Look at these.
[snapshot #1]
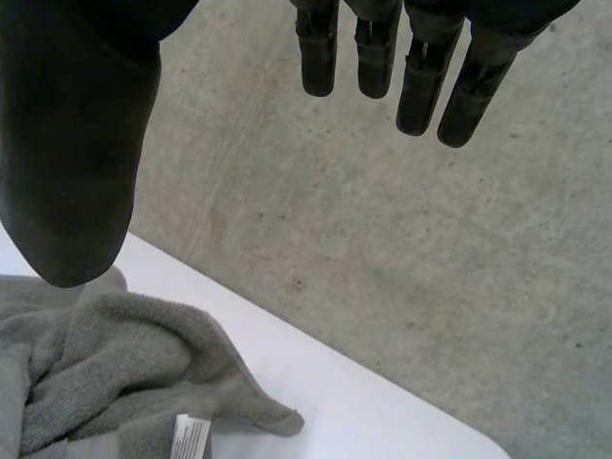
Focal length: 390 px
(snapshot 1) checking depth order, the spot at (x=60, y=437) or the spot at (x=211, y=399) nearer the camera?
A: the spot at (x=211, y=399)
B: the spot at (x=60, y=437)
B

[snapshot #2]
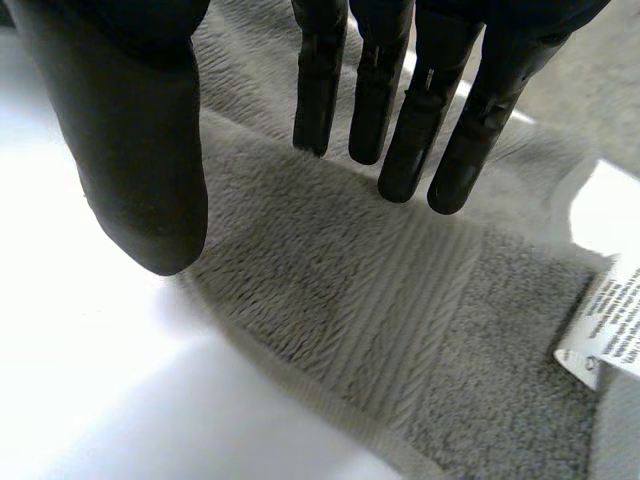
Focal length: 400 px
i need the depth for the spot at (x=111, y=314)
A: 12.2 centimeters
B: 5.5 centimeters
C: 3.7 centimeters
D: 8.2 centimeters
A

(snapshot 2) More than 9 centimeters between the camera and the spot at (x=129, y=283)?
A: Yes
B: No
A

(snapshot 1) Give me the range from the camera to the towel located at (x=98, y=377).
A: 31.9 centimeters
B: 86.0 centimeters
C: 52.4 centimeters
A

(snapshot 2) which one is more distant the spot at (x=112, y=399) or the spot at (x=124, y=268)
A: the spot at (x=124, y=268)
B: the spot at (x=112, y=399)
A

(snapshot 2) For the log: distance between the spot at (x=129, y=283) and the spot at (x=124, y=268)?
0.6 centimeters

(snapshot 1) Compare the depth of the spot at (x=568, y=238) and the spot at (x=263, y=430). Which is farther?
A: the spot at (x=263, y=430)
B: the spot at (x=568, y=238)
B

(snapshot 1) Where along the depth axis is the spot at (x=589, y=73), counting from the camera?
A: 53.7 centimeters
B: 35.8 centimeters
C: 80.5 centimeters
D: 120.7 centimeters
A

